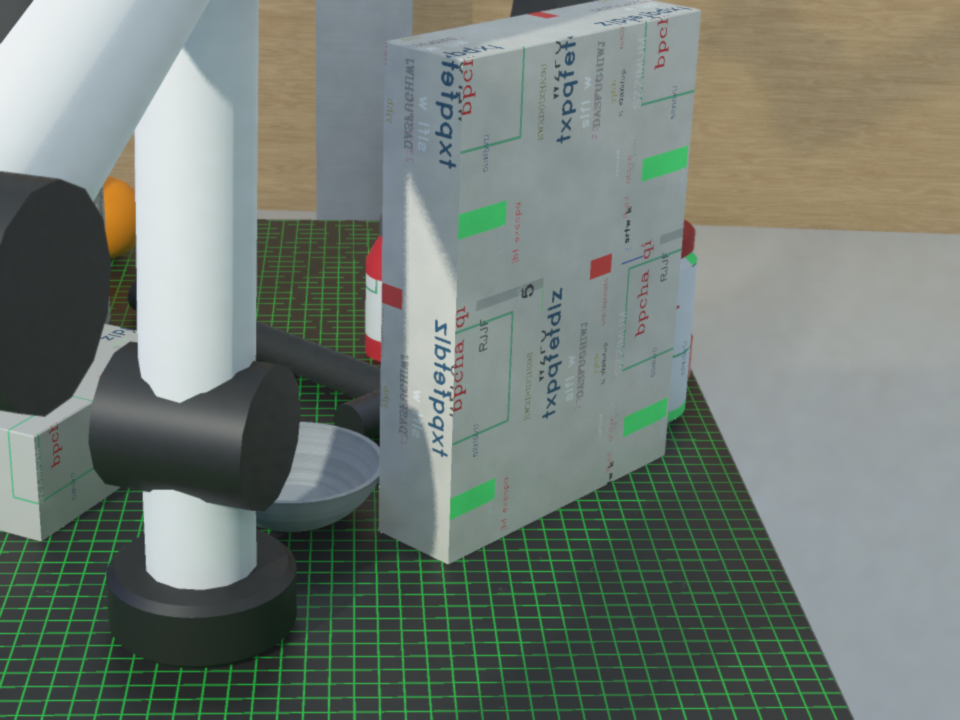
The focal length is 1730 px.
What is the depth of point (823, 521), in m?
2.468
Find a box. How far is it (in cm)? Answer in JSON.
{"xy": [529, 263], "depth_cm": 92.2}
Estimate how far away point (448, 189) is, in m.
0.867
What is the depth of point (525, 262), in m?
0.919
